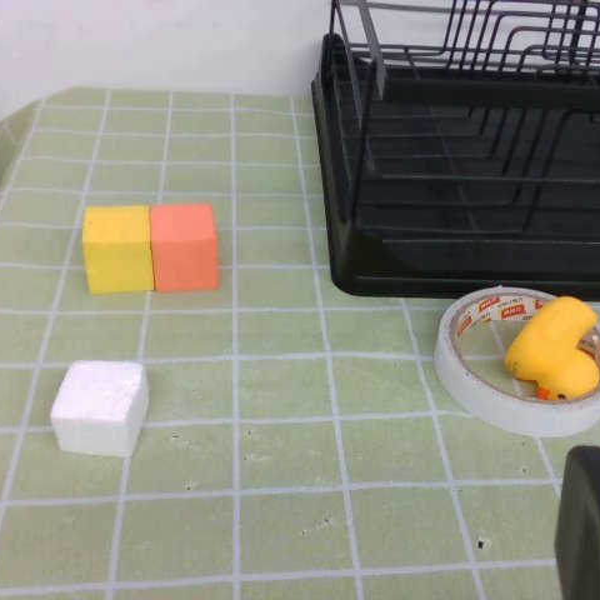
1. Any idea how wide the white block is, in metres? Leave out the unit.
0.044
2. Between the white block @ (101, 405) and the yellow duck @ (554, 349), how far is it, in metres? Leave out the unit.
0.224
